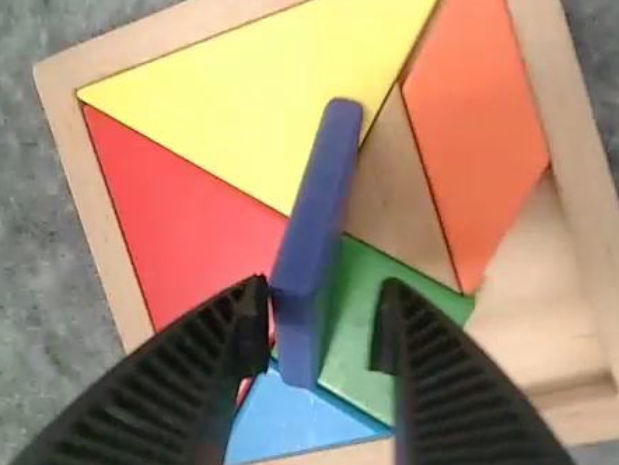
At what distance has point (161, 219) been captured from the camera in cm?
15.7

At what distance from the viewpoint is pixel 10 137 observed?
172 millimetres

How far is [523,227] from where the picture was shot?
5.59 inches

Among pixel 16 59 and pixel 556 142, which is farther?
pixel 16 59

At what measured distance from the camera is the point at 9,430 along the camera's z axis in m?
0.190

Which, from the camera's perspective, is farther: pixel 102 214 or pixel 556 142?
pixel 102 214

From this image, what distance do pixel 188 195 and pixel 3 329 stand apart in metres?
0.075

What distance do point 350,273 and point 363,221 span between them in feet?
0.041

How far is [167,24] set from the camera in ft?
0.484

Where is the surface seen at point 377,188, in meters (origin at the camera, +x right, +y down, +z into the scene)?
(0.015, -0.010, 0.141)

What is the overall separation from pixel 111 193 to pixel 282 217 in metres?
0.046

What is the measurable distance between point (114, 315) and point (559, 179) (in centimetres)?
11.3

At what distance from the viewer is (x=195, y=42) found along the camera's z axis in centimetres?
14.7

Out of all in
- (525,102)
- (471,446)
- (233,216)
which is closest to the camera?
(471,446)

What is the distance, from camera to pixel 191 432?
0.294ft

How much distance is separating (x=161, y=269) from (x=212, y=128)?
0.038 m

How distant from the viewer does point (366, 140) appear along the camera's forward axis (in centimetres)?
14.1

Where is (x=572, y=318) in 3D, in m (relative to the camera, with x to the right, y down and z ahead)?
(0.057, 0.019, 0.141)

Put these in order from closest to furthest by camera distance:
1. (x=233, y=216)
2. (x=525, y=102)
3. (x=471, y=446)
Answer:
(x=471, y=446) → (x=525, y=102) → (x=233, y=216)

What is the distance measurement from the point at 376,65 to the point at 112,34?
0.214ft

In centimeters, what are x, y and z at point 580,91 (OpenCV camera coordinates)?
(5.5, -2.9, 12.9)

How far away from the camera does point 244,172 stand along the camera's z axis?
149 millimetres
